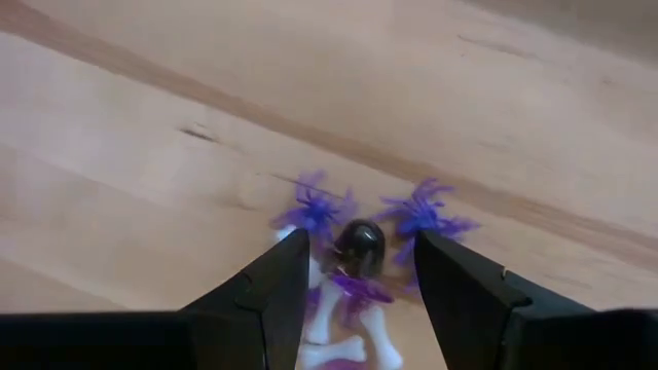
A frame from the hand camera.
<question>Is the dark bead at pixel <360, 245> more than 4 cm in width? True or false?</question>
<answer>False</answer>
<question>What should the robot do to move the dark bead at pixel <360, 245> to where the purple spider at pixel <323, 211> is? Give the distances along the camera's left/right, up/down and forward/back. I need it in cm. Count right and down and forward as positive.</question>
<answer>-1.4, -1.2, 0.7</answer>
